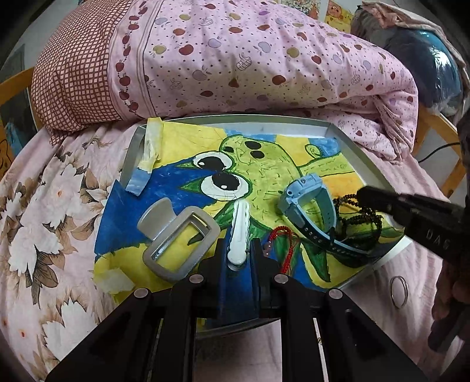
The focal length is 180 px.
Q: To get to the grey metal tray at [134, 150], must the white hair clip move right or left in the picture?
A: left
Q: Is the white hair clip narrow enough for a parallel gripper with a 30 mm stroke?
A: yes
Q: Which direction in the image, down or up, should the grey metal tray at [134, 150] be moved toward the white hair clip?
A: down
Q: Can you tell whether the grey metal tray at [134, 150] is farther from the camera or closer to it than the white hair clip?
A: farther
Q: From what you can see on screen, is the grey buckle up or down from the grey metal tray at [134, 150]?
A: down
